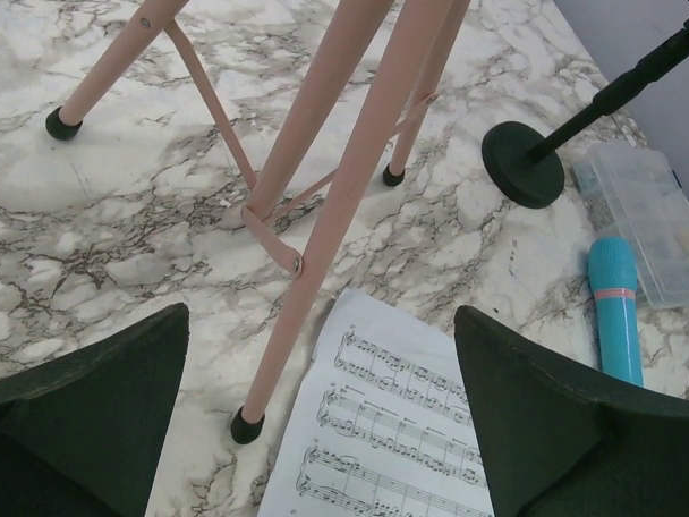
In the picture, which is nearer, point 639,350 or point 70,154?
point 70,154

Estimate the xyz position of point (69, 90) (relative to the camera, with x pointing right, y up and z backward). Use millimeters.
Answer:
(-211, 129, -336)

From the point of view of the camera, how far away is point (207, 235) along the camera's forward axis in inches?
13.30

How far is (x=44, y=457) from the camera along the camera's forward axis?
0.076 m

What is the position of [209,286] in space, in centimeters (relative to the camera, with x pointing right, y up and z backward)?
(-9.9, -2.0, -32.3)

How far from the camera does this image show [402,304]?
1.263ft

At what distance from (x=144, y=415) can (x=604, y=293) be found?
18.59 inches

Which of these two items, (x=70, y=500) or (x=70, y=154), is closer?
(x=70, y=500)

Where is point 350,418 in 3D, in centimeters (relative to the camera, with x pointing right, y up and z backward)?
(0.5, -11.7, -32.4)

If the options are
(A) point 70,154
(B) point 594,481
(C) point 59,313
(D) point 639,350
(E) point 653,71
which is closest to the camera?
(B) point 594,481

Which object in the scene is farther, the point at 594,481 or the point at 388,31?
the point at 388,31

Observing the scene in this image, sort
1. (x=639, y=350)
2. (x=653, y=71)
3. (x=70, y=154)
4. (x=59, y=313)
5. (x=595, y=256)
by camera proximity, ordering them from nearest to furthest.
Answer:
(x=59, y=313), (x=70, y=154), (x=653, y=71), (x=639, y=350), (x=595, y=256)

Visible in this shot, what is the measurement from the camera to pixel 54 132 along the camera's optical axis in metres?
0.310

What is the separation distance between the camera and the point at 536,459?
8.9cm

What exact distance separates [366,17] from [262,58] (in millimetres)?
281

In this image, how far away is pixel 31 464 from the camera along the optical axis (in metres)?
0.072

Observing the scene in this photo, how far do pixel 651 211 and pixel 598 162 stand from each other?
0.279 ft

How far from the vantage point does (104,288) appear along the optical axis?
29.4 centimetres

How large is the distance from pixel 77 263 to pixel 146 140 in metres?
0.112

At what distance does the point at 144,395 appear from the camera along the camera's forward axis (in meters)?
0.114

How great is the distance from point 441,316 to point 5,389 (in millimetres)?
350

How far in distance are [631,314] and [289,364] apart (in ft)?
1.152

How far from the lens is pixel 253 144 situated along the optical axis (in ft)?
1.260
